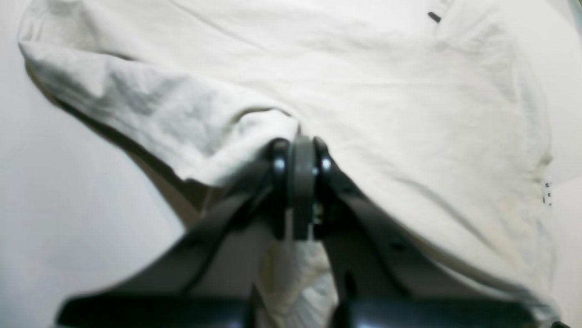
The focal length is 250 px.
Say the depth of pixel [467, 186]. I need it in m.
That's 0.282m.

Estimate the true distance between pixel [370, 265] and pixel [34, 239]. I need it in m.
Straight line: 0.271m.

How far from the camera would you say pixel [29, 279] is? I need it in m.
It's 0.193m away.

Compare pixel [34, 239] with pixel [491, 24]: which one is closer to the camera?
Pixel [34, 239] sits closer.

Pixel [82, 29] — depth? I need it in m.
Estimated at 0.218m.

